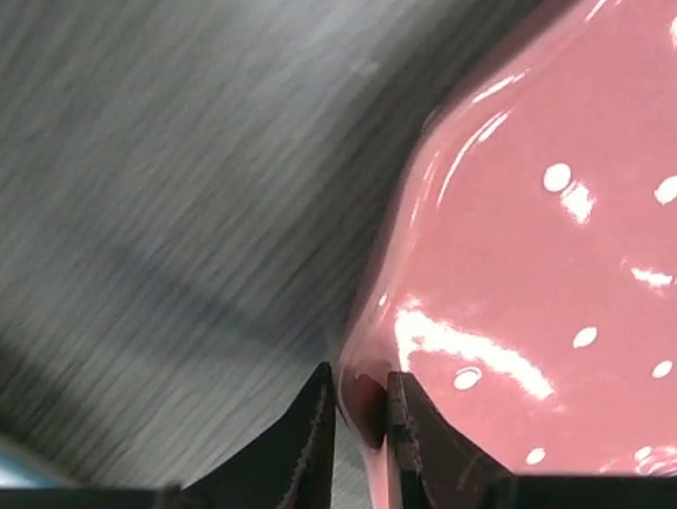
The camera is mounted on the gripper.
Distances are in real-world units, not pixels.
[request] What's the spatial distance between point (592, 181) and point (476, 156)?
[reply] 29mm.
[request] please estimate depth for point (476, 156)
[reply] 129mm.
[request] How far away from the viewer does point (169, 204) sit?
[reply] 127mm.
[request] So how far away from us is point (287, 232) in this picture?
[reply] 137mm.
